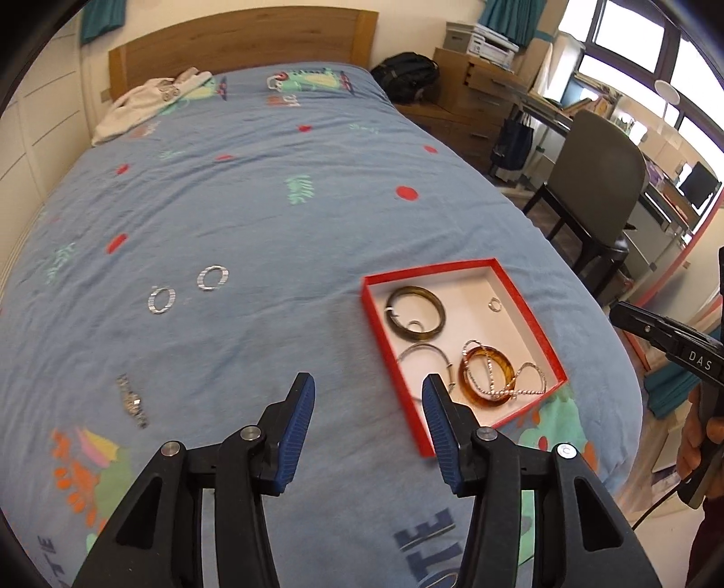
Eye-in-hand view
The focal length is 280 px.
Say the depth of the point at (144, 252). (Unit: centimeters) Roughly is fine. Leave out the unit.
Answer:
33
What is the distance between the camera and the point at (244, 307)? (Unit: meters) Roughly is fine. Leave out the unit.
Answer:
0.30
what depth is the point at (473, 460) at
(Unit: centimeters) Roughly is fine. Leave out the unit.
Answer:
7
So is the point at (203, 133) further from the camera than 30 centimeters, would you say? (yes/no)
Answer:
Yes
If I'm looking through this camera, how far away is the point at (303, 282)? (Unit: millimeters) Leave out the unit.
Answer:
338
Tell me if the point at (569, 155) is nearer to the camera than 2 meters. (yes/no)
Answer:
Yes
